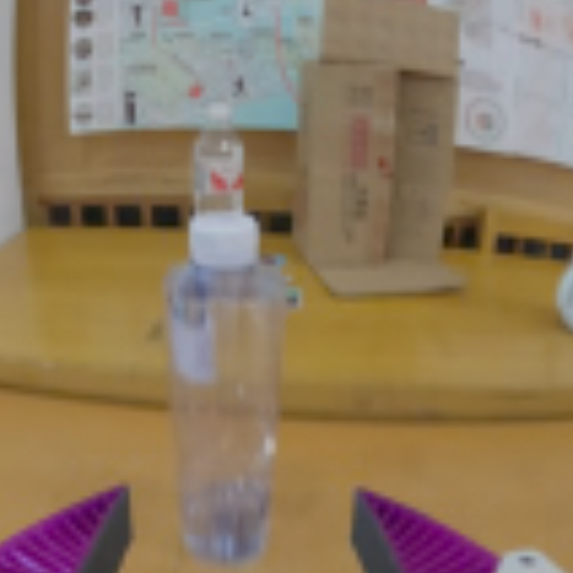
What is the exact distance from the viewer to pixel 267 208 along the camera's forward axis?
85.9cm

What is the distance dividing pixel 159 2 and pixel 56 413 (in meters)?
0.711

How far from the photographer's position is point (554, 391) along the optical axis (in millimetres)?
440

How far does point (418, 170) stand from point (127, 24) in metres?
0.572

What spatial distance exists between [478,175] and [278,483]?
2.384 ft

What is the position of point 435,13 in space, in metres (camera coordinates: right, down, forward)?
(0.221, -0.394, 0.574)

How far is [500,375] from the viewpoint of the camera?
452 mm

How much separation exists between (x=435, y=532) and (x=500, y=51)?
885mm

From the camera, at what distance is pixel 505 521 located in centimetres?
32.8

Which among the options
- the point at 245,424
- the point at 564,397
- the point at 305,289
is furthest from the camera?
the point at 305,289

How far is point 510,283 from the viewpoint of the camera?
0.705 meters

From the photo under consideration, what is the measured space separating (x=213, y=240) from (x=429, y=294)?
48.2 centimetres

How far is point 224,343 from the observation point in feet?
0.731

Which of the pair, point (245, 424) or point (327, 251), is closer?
point (245, 424)

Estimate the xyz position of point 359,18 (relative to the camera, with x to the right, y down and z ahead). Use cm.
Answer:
(10.5, -36.0, 55.8)

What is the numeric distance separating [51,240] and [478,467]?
0.736 meters

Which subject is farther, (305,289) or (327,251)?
(327,251)

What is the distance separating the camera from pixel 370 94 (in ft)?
1.950

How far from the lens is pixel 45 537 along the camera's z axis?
10.3 cm

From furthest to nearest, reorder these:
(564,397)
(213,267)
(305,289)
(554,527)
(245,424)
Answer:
(305,289) → (564,397) → (554,527) → (245,424) → (213,267)

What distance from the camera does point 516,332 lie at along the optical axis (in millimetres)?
547

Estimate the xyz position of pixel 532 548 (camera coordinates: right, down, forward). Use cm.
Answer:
(20.5, 20.5, 29.9)

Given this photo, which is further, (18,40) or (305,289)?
(18,40)
